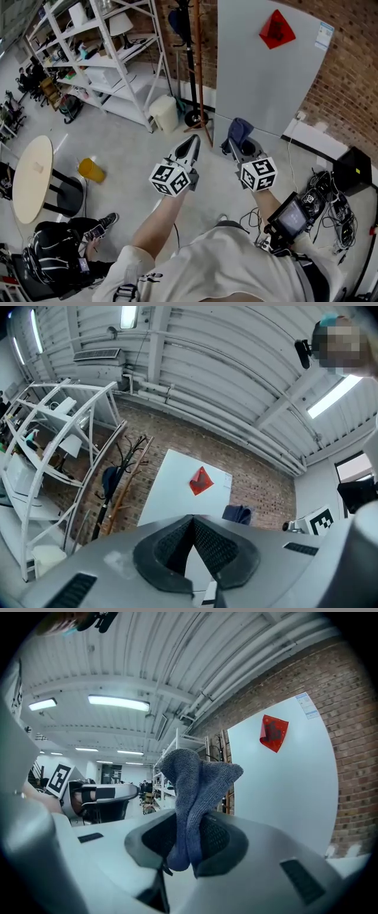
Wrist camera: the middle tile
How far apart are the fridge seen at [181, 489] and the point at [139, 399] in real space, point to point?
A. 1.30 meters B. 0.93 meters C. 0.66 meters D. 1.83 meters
D
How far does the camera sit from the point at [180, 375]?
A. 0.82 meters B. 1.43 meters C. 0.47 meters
B
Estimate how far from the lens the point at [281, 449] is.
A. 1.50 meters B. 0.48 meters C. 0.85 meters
A
